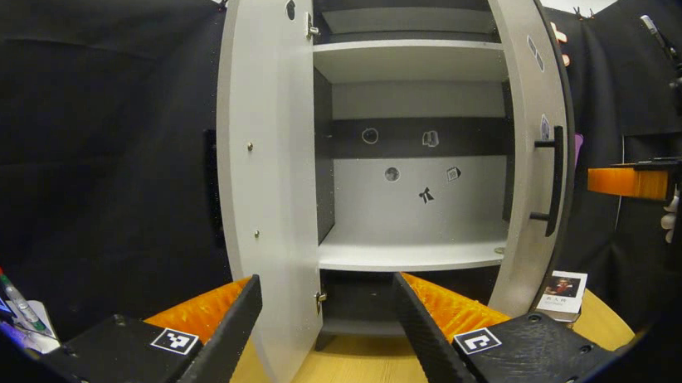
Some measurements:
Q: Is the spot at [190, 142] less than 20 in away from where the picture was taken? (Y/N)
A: N
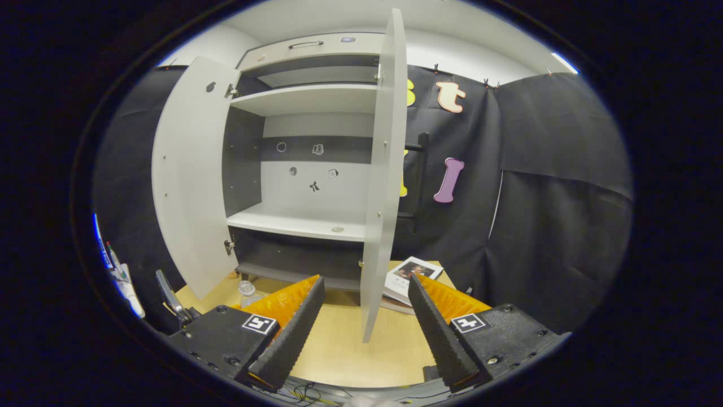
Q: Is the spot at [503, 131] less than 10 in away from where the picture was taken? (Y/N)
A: N
